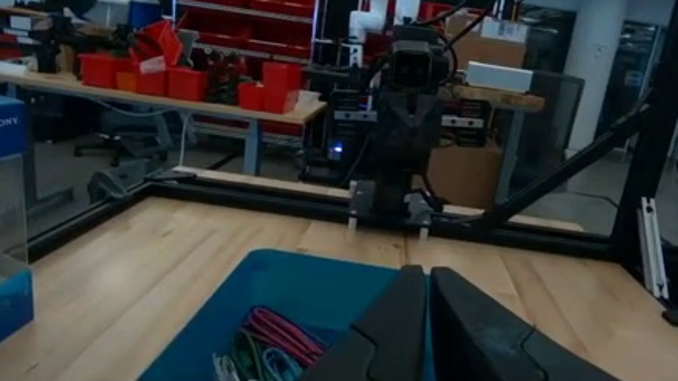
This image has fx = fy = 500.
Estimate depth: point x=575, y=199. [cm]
Depth: 336.1 centimetres.
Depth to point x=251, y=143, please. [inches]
It's 100.2 inches away.
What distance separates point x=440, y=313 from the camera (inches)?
Roughly 3.6 inches.
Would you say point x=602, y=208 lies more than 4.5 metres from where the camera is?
Nope
